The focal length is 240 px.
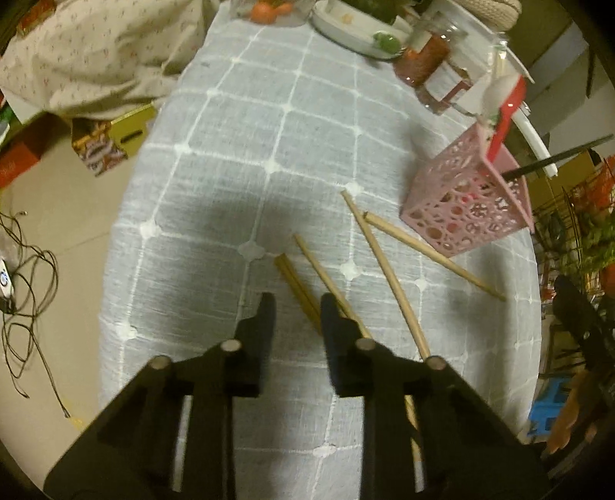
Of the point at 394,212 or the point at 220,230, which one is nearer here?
the point at 220,230

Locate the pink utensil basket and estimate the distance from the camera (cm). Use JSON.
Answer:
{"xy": [467, 208], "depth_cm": 13.9}

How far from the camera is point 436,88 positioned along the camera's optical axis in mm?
240

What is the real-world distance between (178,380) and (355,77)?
13.24 inches

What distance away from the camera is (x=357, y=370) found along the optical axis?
7.0cm

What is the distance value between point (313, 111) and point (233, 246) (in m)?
0.15

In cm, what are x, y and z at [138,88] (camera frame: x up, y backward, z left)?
(30.7, -31.7, 31.9)

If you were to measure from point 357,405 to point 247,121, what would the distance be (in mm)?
239

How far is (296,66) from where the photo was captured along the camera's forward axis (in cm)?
21.9

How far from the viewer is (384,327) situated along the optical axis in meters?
0.16

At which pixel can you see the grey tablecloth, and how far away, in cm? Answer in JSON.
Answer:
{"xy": [238, 154], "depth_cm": 16.9}

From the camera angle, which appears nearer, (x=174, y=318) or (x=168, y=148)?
(x=174, y=318)

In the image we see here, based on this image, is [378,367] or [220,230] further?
[220,230]

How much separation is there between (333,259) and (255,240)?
56 mm

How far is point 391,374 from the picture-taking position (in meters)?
0.06

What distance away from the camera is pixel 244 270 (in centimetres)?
14.7

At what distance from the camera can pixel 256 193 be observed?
0.16 metres

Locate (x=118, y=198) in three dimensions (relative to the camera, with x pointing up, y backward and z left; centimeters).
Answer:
(9.8, -41.6, 40.6)

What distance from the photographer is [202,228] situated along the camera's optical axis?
0.15m
